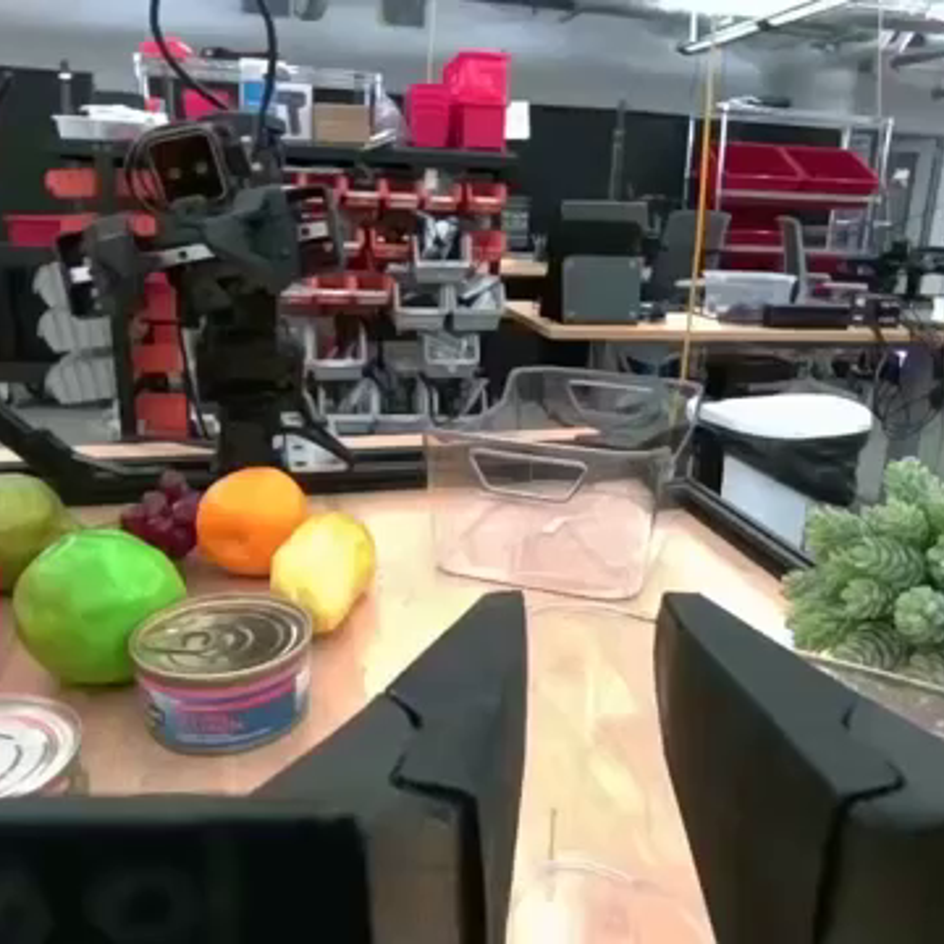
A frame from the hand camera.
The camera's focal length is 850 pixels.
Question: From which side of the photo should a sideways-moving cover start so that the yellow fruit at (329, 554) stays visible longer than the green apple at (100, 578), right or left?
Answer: Left

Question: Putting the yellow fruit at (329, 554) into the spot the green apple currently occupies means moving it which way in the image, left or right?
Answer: Left

